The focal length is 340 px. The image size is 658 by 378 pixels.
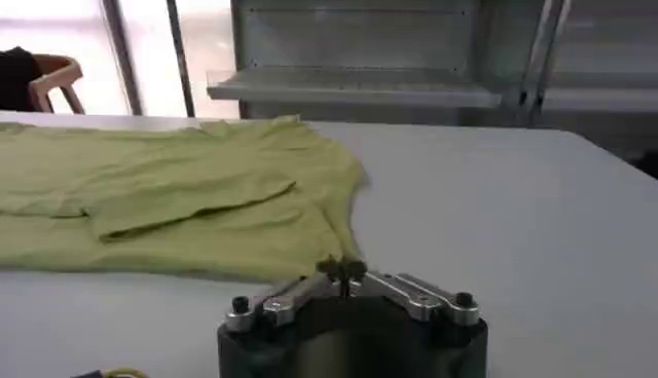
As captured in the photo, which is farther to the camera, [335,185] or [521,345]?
[335,185]

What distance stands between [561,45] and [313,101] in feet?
3.082

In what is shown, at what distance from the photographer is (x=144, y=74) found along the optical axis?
1711 millimetres

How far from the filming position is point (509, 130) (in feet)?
1.664

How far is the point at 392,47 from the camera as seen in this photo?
1.308 m

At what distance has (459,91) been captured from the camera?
3.364 ft

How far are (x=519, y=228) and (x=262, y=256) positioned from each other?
0.675ft

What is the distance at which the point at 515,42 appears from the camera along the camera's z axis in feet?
4.015

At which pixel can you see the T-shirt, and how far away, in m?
[174, 201], 0.309 m

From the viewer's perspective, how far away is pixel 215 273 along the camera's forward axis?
0.227m

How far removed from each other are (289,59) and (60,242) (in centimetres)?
125.5

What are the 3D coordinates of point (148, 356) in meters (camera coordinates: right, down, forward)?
(-0.094, 0.082, 0.171)

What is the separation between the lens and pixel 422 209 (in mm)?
303

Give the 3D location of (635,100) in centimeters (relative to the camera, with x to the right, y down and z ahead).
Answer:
(89.7, -28.2, 99.8)

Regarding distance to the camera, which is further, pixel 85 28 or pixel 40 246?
pixel 85 28

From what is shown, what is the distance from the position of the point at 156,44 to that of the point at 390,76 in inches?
46.31

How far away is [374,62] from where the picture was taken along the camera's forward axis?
1341mm

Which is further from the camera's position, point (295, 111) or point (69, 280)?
point (295, 111)
